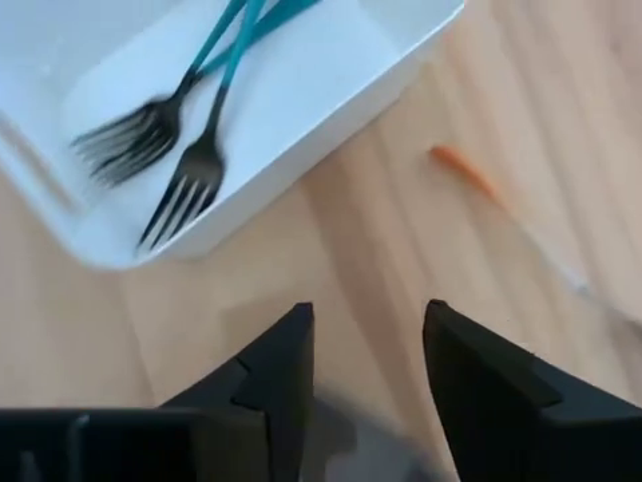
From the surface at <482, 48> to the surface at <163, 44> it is 189 mm.
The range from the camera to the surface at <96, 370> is 232 mm.
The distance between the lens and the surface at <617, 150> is 256 mm.
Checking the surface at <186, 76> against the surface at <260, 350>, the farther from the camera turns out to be the surface at <186, 76>.
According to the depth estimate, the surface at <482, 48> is 260 mm from the camera.
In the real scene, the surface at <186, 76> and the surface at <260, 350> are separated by 205 mm, point to point.
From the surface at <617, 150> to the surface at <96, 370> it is 324 mm.
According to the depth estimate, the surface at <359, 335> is 238 mm from the camera.
